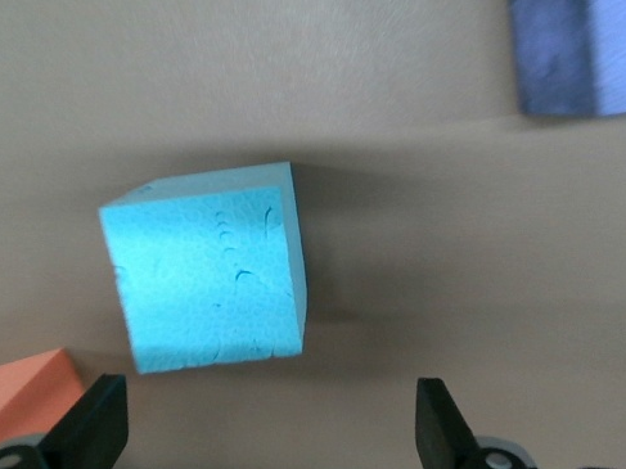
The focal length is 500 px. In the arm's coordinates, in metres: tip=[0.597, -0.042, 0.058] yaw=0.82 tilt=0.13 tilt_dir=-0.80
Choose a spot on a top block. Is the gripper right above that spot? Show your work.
Top block: at (611, 5)
Spot straight below the gripper: (283, 302)
Gap right in the picture ≈ 0.104 m
Gap up in the picture ≈ 0.120 m
Picture right, in the arm's axes = (cos(yaw), sin(yaw)) = (cos(0.82), sin(0.82)) = (0.682, 0.731)
Picture up, in the arm's axes = (-sin(yaw), cos(yaw)) = (-0.731, 0.682)
Move = gap right * picture right + gap up * picture up = 0.104 * (0.682, 0.731) + 0.120 * (-0.731, 0.682) = (-0.017, 0.158) m
New position = tip + move = (0.597, -0.042) + (-0.017, 0.158) = (0.580, 0.116) m
Distance to move = sqrt((-0.017)^2 + 0.158^2) = 0.159 m
Lined up (within 0.02 m)? 0.159 >= 0.02, so no
